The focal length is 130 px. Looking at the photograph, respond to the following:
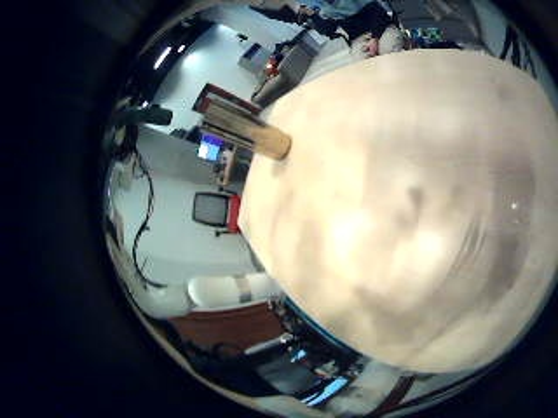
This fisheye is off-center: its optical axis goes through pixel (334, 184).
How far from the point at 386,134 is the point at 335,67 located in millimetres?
2323

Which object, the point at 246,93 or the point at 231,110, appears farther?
the point at 246,93

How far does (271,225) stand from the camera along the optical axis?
39.5cm

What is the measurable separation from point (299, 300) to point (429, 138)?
1.529ft

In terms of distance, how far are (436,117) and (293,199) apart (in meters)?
0.377

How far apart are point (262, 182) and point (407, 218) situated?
52.0 centimetres

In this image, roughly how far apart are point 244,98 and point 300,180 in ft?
13.657

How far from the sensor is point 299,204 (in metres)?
0.331

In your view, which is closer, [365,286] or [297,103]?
[365,286]

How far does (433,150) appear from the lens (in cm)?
17.7

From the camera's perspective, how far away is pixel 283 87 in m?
2.414

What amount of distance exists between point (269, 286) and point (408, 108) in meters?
0.630

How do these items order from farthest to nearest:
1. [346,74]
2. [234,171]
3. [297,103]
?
[234,171]
[297,103]
[346,74]

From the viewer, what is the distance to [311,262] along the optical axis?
26.8cm

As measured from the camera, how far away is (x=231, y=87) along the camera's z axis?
92.40 inches

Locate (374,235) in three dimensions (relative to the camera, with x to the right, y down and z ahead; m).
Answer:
(0.065, 0.087, 0.206)

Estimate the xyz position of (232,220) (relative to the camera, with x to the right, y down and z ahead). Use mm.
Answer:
(-1264, 448, 1320)

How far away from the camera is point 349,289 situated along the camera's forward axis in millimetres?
203

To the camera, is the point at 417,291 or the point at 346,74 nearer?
the point at 417,291

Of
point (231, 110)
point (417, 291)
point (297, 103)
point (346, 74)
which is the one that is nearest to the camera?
point (417, 291)

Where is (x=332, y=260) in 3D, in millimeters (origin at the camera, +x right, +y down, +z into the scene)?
(-6, 153, 240)

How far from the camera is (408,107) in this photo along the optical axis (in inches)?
8.42

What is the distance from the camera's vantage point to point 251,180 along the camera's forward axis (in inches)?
22.67
